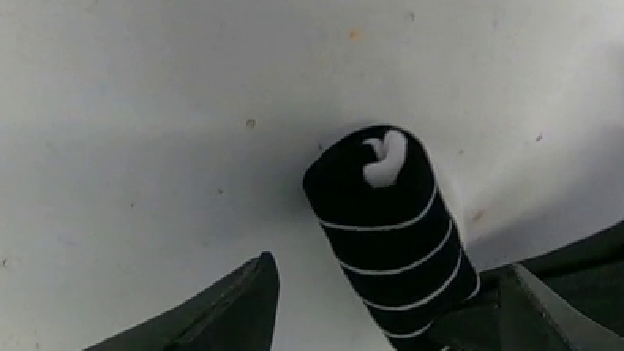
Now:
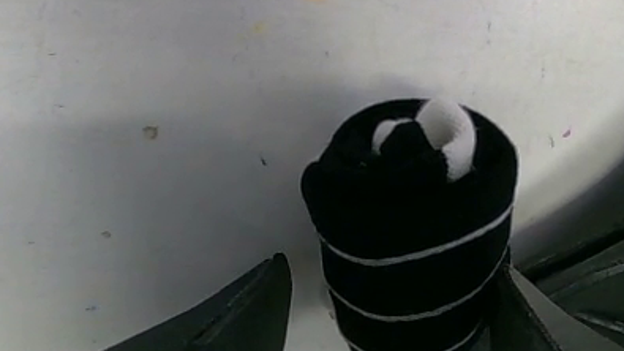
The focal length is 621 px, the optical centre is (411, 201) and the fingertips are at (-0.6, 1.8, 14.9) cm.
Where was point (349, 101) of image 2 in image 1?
[381, 110]
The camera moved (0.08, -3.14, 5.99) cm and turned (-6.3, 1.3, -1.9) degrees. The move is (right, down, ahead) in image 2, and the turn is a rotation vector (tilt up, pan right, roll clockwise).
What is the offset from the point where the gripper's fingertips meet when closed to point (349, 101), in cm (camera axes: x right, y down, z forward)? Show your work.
Match in image 1: (381, 110)
Lens distortion: small
Without the rotation = (381, 110) rotated by (6.3, -1.3, 1.9) degrees = (370, 37)
Disparity in y = 37 - 101 = -64 px
Pixels from centre = 37 - 201 = -164 px
Depth = (focal length · move down - pixels from centre · move ahead) / disparity = (621 · (-3.14) - (-164) · 5.99) / (-64) = (-1949.94 - (-982.36)) / (-64) = -967.58 / (-64) = 15.1 cm
Right of the camera = (x - centre x) · depth / focal length = (349 - 411) · 15.1 / 621 = -1.5 cm
Down from the camera = (y - centre y) · depth / focal length = (101 - 201) · 15.1 / 621 = -2.4 cm
Offset = (right, down, depth) - fingertips = (-1.5, -2.4, 15.1) - (-0.6, 1.8, 14.9) = (-0.9, -4.2, 0.2) cm
If I closed now, would that point be between the fingertips? no
